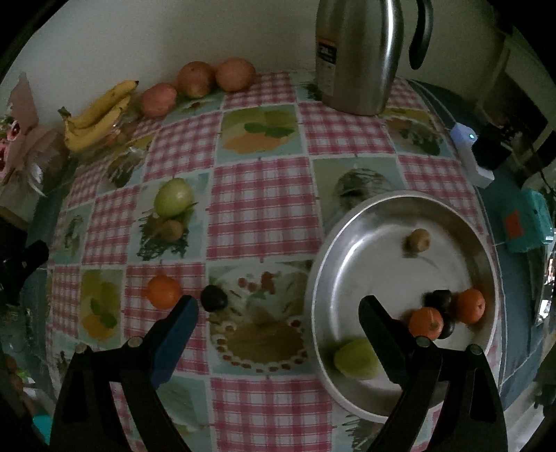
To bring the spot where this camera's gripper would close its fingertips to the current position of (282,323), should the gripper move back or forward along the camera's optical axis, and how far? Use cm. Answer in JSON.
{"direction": "forward", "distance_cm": 6.4}

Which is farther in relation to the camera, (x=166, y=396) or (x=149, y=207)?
(x=149, y=207)

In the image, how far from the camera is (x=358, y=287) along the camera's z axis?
19.4 cm

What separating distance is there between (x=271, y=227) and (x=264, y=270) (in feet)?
0.15

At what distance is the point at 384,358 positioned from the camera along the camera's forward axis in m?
0.07

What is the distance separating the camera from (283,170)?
0.812 ft

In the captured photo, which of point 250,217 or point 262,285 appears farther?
point 250,217

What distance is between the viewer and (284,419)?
0.508 feet

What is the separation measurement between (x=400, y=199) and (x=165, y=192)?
255 millimetres

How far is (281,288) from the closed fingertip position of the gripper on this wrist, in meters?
0.08

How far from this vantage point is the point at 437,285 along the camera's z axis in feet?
0.60

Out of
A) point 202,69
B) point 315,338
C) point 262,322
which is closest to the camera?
point 315,338

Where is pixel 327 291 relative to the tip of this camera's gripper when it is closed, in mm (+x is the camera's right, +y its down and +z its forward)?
(44, 12, 57)

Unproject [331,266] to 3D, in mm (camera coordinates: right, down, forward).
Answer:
(49, 25, 187)

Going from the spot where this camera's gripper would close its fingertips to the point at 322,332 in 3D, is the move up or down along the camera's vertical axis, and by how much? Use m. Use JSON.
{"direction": "down", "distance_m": 0.045}

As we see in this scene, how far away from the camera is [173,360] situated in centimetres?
7.6

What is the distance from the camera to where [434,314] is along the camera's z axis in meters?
0.15

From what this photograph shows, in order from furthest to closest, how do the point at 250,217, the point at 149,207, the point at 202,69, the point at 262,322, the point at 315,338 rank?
the point at 202,69
the point at 149,207
the point at 250,217
the point at 262,322
the point at 315,338

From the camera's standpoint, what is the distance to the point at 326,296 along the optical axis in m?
0.19

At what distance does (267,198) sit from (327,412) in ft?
0.78

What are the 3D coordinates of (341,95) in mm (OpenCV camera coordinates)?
(94, -211, 252)

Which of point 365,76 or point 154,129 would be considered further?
point 154,129

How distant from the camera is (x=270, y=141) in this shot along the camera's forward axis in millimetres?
264

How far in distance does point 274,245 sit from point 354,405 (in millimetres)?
173

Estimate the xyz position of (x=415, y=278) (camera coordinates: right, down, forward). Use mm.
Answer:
(148, 43, 190)

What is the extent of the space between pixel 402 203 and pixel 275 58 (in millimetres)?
360

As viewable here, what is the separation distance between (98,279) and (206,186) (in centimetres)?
21.6
